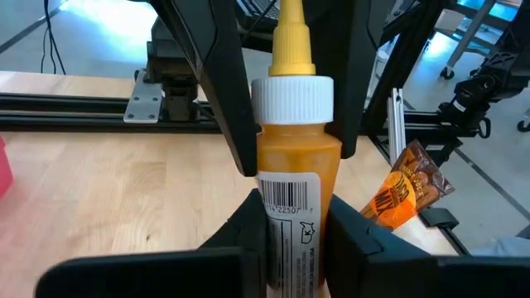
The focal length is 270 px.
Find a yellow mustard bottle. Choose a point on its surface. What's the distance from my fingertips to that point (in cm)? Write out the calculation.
Where the fingertips would meet: pixel (291, 198), depth ≈ 11.0 cm
Yellow mustard bottle: pixel (299, 151), depth ≈ 7.8 cm
Forward = object depth - fingertip depth = 7.8 - 11.0 = -3.2 cm
Right of the fingertips ≈ -0.1 cm
Down from the fingertips ≈ -1.9 cm
Distance = sqrt(forward^2 + right^2 + down^2) = sqrt((-3.2)^2 + (-0.1)^2 + (-1.9)^2) = 3.7 cm
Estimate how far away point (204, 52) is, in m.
0.072
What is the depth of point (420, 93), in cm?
291.0
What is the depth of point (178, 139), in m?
0.432
